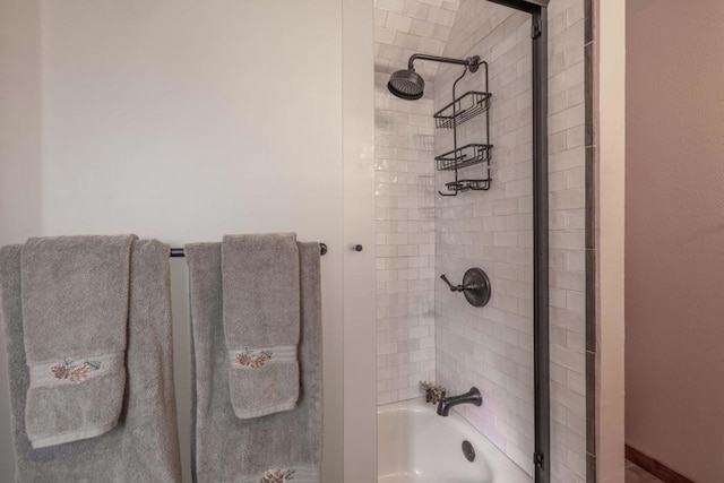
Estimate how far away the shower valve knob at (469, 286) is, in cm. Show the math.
Endpoints: (442, 274), (486, 304)
Actual size ≈ 27.9 cm
Size in pixels = √((486 − 442)² + (304 − 274)²) = 53 px
Focal length ≈ 310 px
Depth = focal length × actual size ÷ size in pixels = 310 × 27.9 ÷ 53 = 163.2 cm
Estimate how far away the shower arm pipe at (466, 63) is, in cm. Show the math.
Endpoints: (408, 61), (479, 63)
Actual size ≈ 35.8 cm
Size in pixels = √((479 − 408)² + (63 − 61)²) = 71 px
Depth = focal length × actual size ÷ size in pixels = 310 × 35.8 ÷ 71 = 156.3 cm
